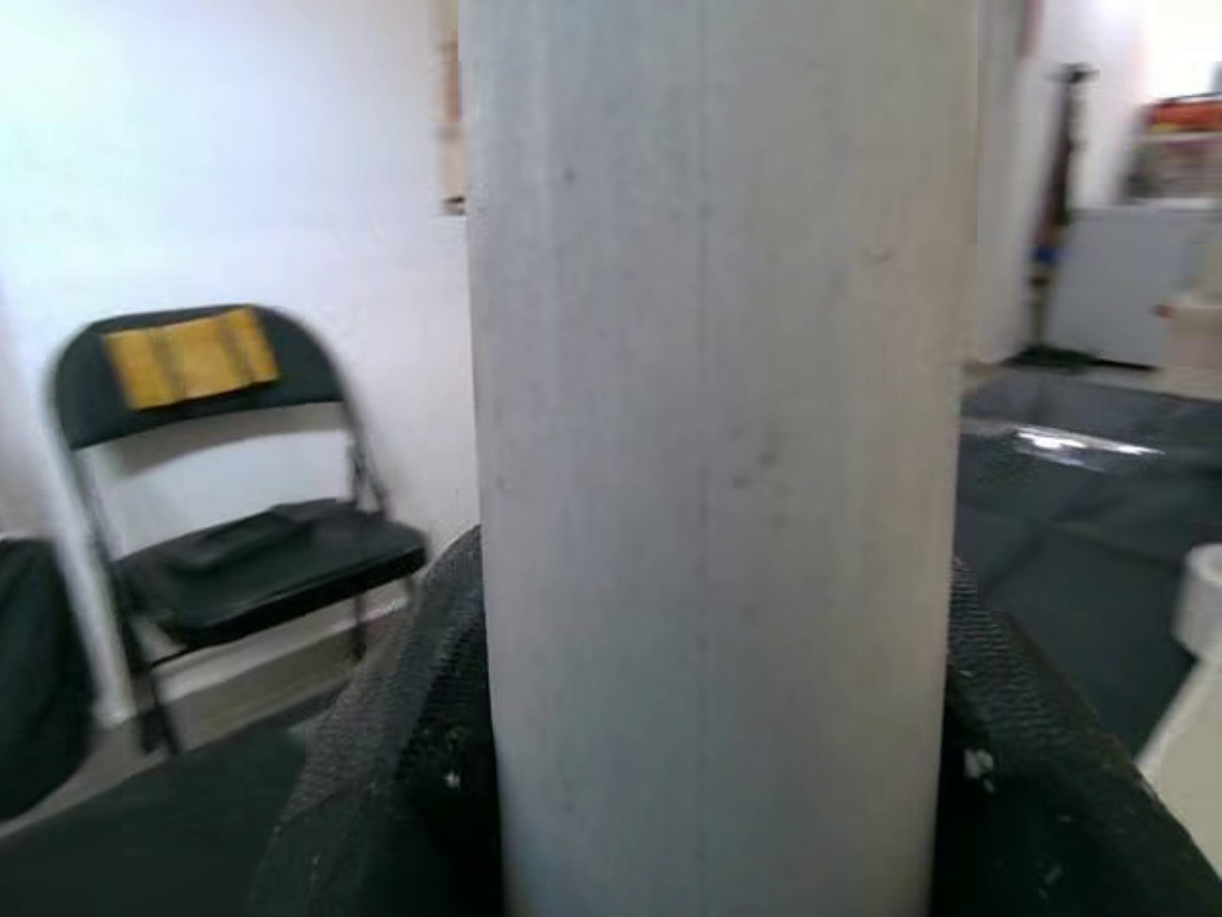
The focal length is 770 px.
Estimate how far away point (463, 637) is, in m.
0.065
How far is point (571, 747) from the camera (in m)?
0.057
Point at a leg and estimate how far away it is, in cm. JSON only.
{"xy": [716, 459], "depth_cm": 5.4}
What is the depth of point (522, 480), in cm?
5.8
